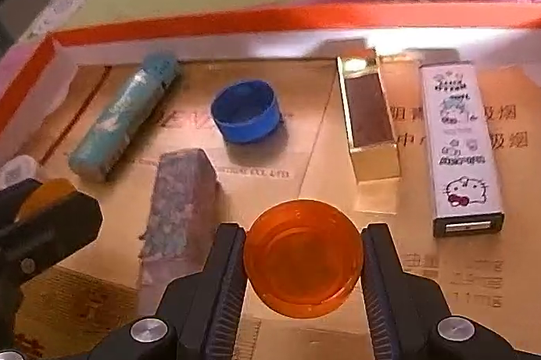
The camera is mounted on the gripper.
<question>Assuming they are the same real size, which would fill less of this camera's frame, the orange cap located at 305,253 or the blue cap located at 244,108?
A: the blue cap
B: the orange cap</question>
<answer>A</answer>
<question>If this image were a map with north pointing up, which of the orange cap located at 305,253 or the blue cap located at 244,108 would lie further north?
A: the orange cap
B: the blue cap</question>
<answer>B</answer>
